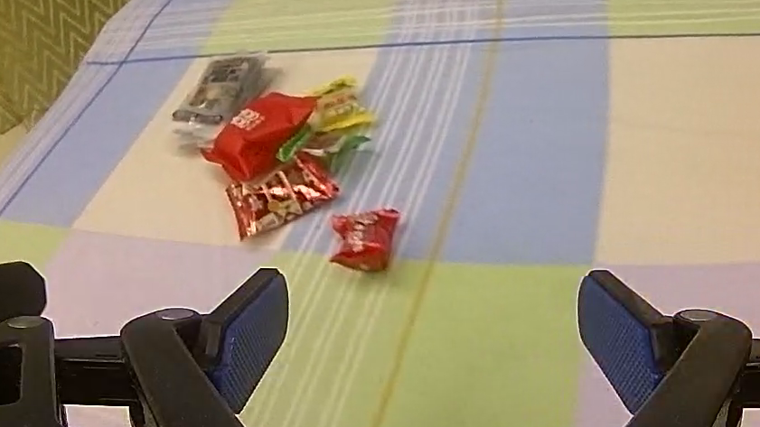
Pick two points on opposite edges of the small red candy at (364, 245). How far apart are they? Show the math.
Physical size ≈ 2.7 cm
Edges: (364, 271), (365, 212)
Size in the image = √((365 − 364)² + (271 − 212)²) = 59 px
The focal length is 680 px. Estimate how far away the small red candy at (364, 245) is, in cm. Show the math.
Depth = focal length × physical size / size in the image = 680 × 2.7 / 59 = 31.1 cm
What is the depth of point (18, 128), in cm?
115.5
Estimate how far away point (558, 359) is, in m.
0.25
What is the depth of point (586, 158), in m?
0.33
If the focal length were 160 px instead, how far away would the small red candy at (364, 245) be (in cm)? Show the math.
Depth = focal length × physical size / size in the image = 160 × 2.7 / 59 = 7.3 cm
